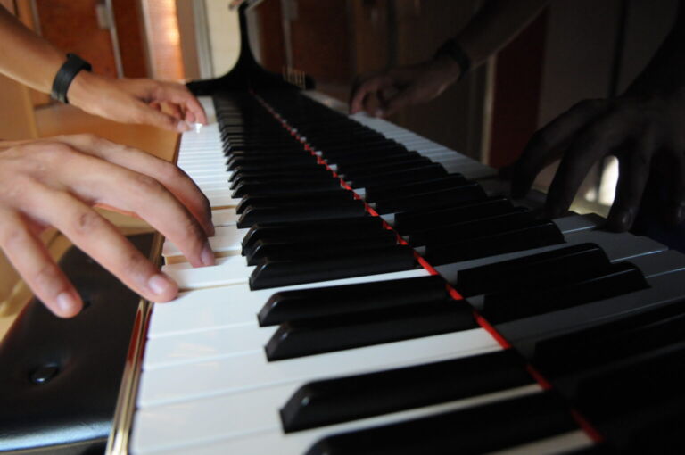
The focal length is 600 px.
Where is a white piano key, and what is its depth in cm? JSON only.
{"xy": [301, 367], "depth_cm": 23.2}
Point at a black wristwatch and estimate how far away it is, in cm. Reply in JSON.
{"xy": [68, 76], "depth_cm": 62.1}
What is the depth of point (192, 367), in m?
0.235
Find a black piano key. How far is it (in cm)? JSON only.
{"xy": [401, 390], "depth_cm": 21.4}
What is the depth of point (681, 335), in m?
0.240
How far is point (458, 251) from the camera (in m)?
0.312
